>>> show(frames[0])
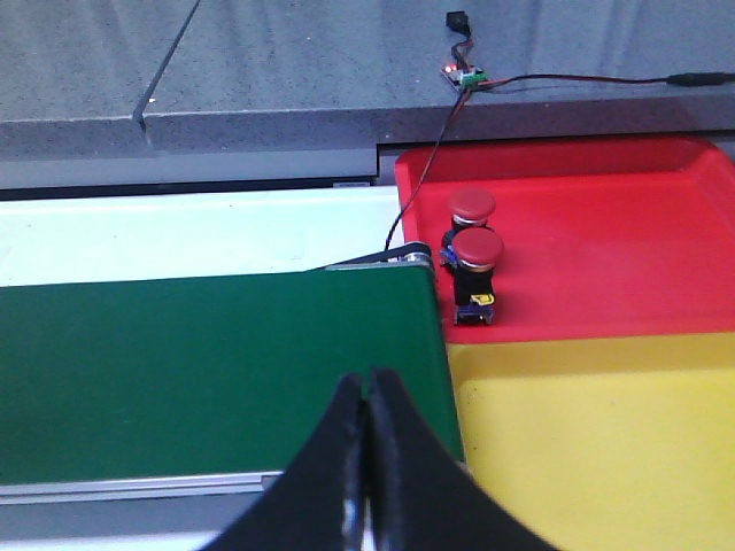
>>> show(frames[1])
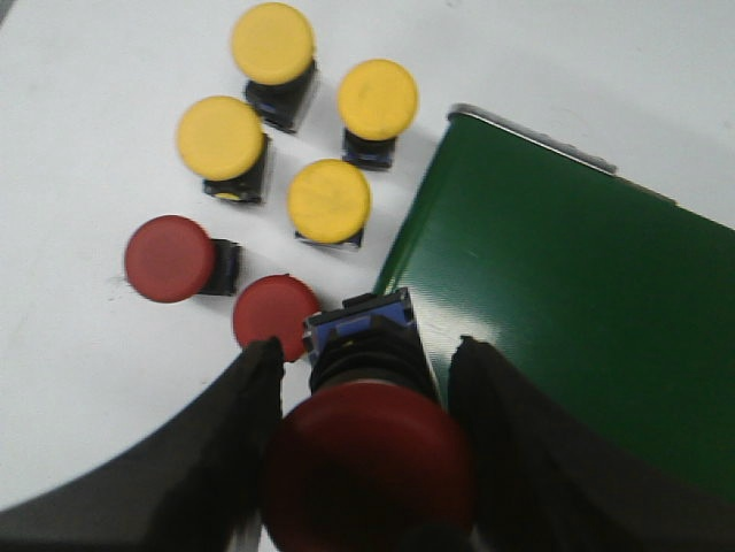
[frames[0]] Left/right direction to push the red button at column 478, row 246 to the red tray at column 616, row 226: right.
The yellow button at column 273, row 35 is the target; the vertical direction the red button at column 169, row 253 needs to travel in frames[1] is up.
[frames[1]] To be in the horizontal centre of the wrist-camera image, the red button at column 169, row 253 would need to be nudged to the right.
